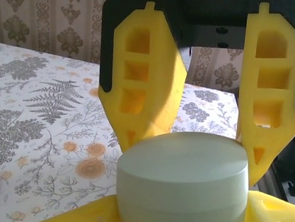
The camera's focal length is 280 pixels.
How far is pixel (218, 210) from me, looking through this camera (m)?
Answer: 0.067
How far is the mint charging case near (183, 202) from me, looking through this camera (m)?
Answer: 0.066
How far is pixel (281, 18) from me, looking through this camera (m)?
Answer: 0.090
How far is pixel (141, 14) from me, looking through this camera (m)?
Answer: 0.109
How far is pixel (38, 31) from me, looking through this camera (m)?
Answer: 0.746
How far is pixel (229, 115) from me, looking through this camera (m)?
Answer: 0.588
